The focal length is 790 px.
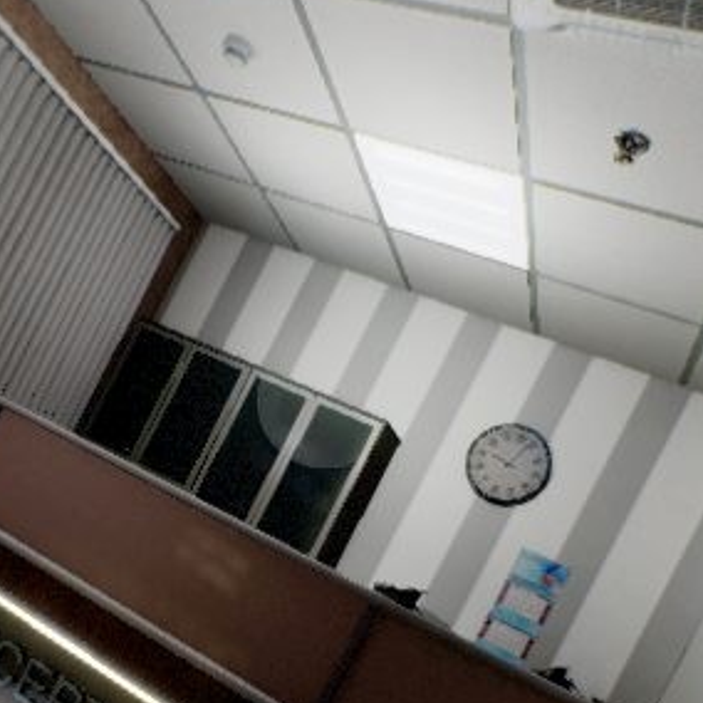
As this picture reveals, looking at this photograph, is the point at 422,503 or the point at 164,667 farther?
the point at 422,503

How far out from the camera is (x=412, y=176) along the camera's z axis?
4.74 meters

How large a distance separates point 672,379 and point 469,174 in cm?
220

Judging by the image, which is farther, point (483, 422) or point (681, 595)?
point (483, 422)

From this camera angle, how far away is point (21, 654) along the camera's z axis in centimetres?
240

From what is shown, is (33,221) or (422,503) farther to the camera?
(422,503)

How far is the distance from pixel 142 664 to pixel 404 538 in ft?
11.6

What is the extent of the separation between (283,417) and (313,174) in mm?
1597

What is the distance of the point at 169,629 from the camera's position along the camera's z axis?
7.75ft

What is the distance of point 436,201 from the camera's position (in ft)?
16.0

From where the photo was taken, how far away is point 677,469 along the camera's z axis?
5463mm

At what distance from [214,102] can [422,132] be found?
1420mm

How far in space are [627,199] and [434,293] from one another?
2.26 meters

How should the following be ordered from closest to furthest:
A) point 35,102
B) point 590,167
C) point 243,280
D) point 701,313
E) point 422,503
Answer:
1. point 590,167
2. point 701,313
3. point 35,102
4. point 422,503
5. point 243,280

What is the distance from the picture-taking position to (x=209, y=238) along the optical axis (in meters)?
7.06

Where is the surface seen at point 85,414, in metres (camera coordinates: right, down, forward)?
(-2.24, 0.54, 6.45)

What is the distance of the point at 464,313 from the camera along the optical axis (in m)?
6.23

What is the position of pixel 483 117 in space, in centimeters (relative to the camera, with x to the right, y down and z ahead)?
(56, -99, 395)

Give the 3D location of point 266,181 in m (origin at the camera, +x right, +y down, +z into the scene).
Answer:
(-0.62, -1.09, 5.72)

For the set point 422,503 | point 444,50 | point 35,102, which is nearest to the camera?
point 444,50

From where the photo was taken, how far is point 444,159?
14.5ft

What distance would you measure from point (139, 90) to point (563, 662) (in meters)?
4.58

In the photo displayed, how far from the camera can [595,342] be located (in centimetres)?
563
